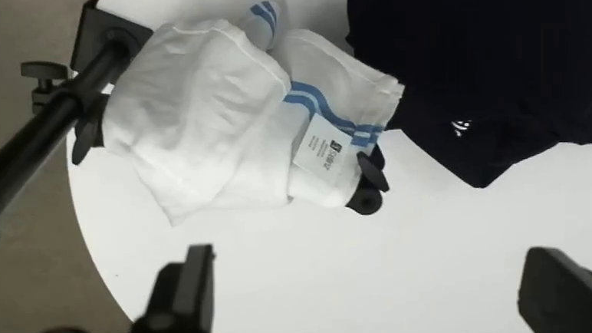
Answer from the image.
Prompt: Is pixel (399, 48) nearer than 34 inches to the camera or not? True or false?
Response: true

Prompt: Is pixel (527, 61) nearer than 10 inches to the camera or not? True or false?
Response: false

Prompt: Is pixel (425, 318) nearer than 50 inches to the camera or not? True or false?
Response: true

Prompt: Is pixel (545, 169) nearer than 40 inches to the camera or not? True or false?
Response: true

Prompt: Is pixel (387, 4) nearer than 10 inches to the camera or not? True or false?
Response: false

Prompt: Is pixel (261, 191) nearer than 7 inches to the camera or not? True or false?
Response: false

